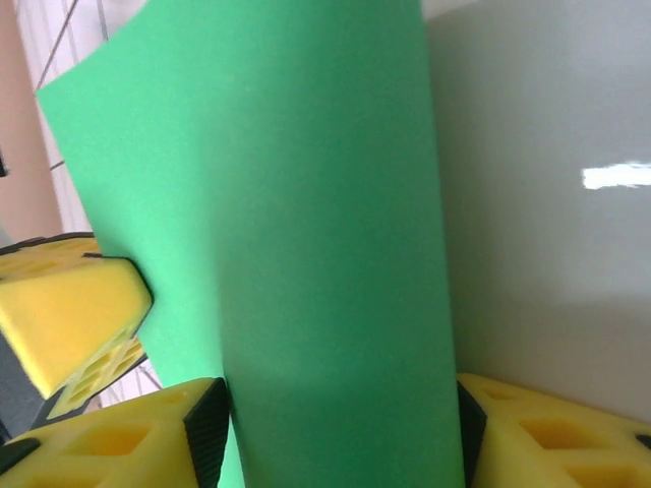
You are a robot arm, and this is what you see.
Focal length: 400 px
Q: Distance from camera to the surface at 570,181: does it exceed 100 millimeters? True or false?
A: false
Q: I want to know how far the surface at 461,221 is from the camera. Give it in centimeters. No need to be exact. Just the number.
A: 9
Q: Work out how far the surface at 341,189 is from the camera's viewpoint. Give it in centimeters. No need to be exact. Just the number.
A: 6
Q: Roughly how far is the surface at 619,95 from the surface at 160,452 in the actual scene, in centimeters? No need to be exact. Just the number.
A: 9
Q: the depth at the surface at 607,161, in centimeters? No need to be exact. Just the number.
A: 6
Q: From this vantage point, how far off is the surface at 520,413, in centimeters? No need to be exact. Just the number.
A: 7
